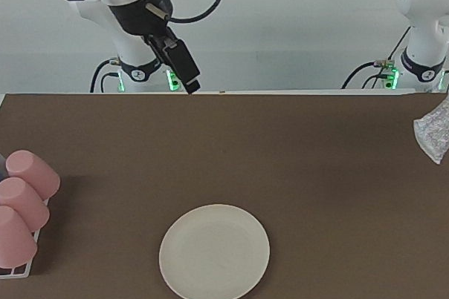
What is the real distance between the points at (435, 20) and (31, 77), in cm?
165.7
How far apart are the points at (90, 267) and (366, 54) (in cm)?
144.0
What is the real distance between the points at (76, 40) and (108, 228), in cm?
115.7
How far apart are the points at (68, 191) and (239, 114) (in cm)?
45.5
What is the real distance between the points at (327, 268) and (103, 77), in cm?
94.7
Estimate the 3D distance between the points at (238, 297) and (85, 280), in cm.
31.5
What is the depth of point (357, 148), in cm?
113.9
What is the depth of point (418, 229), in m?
1.01
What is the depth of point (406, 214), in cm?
103.0
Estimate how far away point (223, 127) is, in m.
1.17
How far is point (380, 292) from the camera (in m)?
0.92
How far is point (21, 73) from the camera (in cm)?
194.3
